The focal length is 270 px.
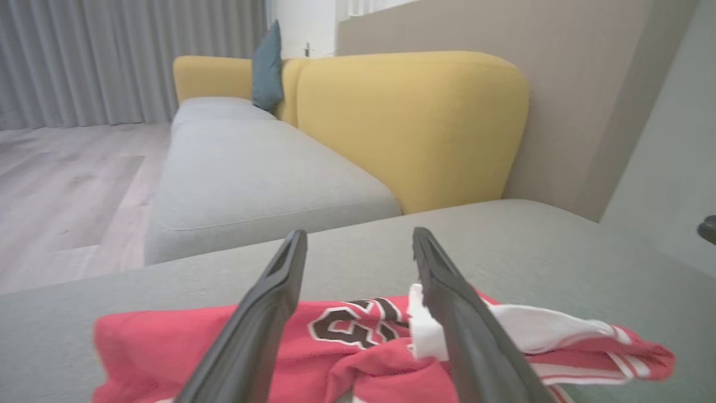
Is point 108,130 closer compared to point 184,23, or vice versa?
point 108,130

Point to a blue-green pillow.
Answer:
[267,68]

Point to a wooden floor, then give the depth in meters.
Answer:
[67, 184], 1.386 meters

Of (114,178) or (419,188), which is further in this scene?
(114,178)

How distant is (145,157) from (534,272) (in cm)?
236.4

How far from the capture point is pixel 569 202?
0.675 metres

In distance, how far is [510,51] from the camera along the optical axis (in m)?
0.738

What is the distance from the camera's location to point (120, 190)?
53.74 inches

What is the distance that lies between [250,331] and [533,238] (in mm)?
501

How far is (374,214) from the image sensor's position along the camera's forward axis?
2.182ft

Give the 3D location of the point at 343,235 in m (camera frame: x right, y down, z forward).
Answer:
(-0.022, 0.034, 0.428)

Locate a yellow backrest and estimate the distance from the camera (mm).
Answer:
(414, 123), 682 mm

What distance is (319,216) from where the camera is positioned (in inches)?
23.37

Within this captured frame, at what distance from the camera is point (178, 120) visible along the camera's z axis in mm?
1474

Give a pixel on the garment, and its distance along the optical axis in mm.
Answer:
(168,346), 177 mm

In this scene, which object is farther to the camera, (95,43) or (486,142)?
(95,43)

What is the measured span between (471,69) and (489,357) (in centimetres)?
67.9

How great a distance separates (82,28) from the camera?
2.372 metres

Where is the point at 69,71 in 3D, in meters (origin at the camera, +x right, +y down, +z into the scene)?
(-2.763, -1.368, 2.442)

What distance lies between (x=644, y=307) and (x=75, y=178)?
2.269 meters

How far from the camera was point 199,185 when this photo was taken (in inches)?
23.70
